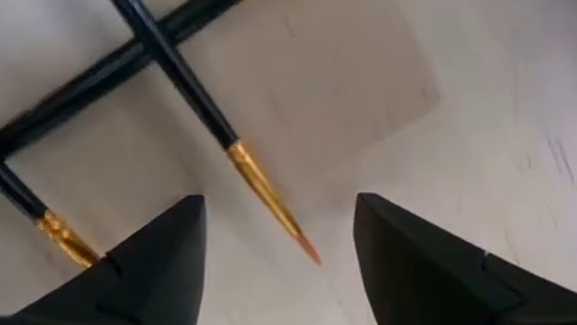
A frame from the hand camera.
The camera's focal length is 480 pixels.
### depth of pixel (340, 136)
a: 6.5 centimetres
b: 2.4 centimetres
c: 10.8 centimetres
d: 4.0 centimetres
c

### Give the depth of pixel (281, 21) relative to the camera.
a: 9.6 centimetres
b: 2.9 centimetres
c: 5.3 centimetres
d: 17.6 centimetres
a

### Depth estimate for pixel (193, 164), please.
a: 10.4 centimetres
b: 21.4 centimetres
a

